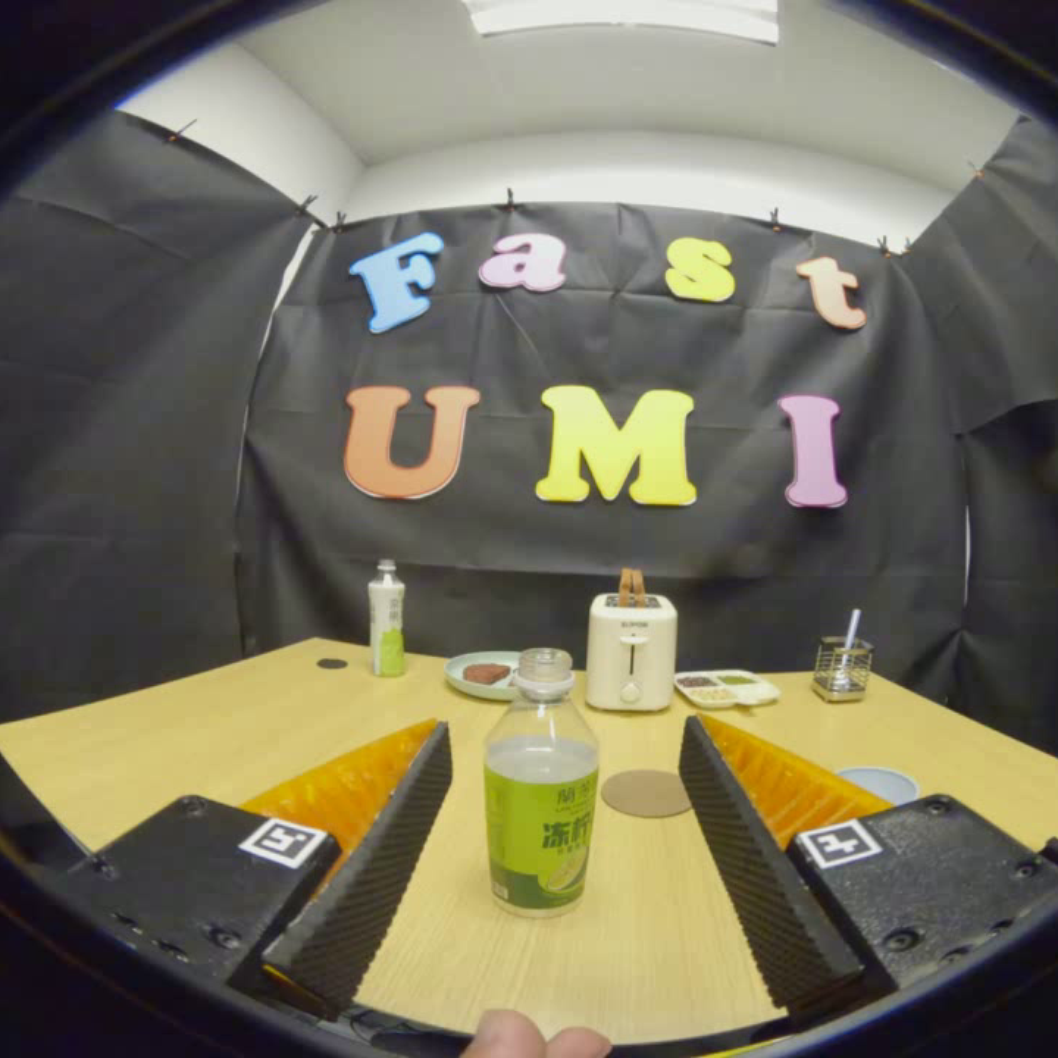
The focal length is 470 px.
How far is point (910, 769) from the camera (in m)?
0.333
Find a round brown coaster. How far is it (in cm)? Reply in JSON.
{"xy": [645, 794], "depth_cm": 36.4}
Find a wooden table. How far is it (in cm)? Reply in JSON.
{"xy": [209, 735], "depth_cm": 34.7}
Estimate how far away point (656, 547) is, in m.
0.943
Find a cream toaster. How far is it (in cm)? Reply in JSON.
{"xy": [632, 651], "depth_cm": 60.3}
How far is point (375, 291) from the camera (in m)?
0.956
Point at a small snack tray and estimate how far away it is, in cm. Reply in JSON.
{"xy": [726, 688], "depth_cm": 66.5}
